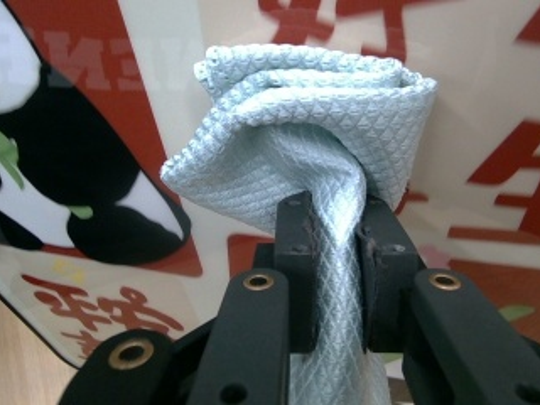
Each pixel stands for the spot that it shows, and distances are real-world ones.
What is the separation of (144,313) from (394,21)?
7.24 inches

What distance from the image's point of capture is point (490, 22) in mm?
74

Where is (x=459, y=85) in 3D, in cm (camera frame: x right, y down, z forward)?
(4.2, -2.6, 7.8)

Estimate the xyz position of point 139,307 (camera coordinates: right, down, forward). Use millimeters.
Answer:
(-69, 56, 199)

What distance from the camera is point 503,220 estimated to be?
0.351 feet

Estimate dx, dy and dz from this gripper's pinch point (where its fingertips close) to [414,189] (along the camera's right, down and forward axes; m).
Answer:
(0.018, -0.010, -0.022)

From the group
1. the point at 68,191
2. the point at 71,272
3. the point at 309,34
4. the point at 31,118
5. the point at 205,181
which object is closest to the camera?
the point at 309,34

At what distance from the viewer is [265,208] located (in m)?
0.100

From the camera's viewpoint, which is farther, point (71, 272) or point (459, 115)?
point (71, 272)

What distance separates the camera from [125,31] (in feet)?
0.320

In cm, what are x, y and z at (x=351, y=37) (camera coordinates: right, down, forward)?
(1.7, -3.5, 7.6)

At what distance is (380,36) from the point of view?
8.1 centimetres

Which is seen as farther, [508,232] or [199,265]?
[199,265]

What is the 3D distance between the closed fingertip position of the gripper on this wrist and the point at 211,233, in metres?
0.047

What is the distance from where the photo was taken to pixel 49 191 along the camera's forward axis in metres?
0.151

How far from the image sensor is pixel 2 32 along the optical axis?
0.108 m

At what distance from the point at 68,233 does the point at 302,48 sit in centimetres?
14.1

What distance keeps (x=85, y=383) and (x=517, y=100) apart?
0.103 meters

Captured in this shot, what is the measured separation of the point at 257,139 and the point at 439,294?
0.052 meters

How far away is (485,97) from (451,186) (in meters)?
0.028

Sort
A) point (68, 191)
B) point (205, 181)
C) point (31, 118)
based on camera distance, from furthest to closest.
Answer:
point (68, 191)
point (31, 118)
point (205, 181)

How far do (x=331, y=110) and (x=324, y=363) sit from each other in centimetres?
5.3

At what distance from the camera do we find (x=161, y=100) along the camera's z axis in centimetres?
10.6

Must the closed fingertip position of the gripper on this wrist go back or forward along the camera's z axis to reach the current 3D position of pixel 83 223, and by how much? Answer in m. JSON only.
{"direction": "forward", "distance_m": 0.048}

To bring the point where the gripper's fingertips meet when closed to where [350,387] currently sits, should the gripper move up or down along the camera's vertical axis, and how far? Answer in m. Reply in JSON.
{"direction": "down", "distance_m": 0.033}

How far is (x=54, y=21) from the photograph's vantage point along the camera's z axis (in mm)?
101

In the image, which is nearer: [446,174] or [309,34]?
[309,34]
